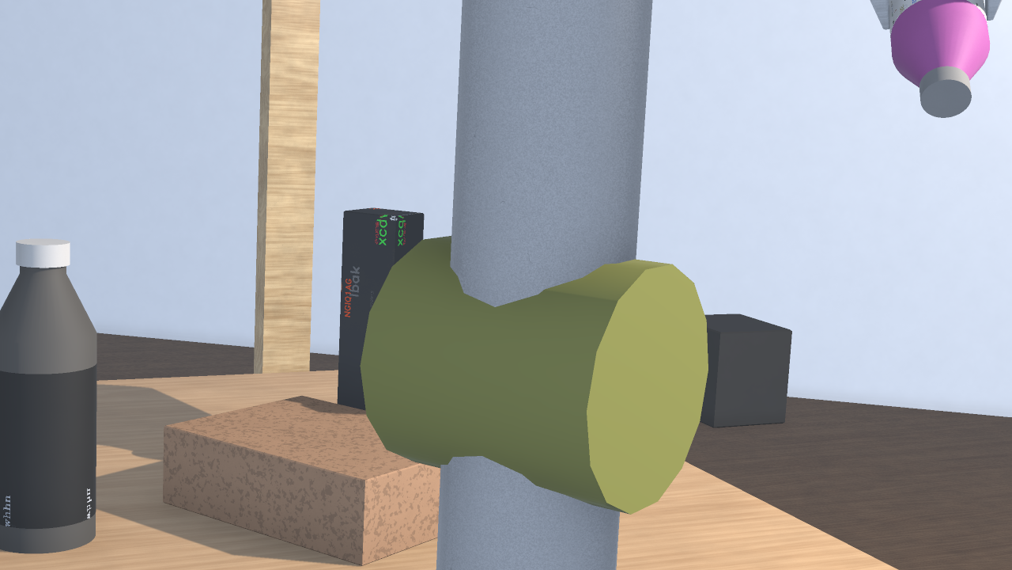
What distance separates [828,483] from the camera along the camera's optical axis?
11.429 feet

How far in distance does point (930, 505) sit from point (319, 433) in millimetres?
2689

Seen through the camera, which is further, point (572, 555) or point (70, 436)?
point (70, 436)

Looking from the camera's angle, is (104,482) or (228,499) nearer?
(228,499)

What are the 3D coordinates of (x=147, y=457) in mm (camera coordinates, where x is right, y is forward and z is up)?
(-259, 1039, -124)

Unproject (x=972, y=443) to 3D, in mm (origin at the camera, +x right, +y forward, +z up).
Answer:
(1282, 3946, -435)

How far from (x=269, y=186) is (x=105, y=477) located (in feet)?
6.437

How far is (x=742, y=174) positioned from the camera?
4.356 meters

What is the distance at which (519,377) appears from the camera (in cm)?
52.7

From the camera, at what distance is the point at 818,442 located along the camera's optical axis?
12.725 feet

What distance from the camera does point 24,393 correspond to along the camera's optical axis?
0.815m

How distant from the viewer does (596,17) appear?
52.4 centimetres

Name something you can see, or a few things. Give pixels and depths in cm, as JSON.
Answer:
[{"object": "bottle", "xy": [47, 407], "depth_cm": 81.9}]

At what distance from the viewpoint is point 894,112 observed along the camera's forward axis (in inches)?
166.95

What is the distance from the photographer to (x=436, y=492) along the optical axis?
88.6cm

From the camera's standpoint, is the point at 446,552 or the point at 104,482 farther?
the point at 104,482

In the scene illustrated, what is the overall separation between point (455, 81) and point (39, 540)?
375.4cm

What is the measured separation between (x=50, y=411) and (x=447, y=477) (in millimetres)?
344
